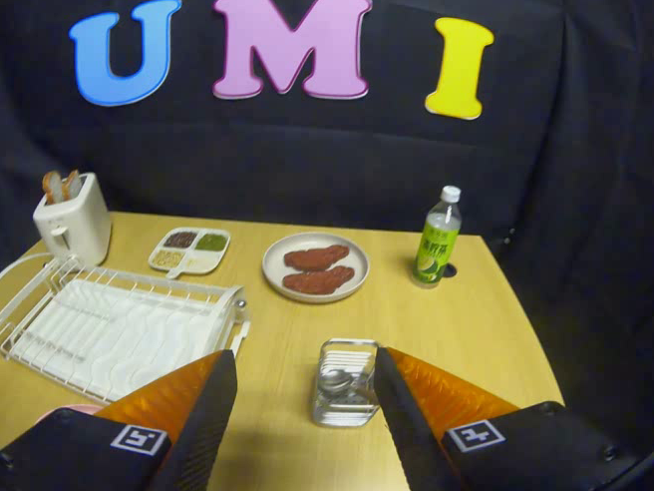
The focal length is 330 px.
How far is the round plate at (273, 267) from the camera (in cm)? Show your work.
Actual size ~ 20.2 cm
Opposite edges: (262, 267), (369, 267)
Size in the image = 369 - 262 = 107 px
Depth = focal length * actual size / size in the image = 330 * 20.2 / 107 = 62.3 cm
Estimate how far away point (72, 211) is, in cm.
48.9
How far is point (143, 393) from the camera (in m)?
0.09
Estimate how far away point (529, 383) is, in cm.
35.2
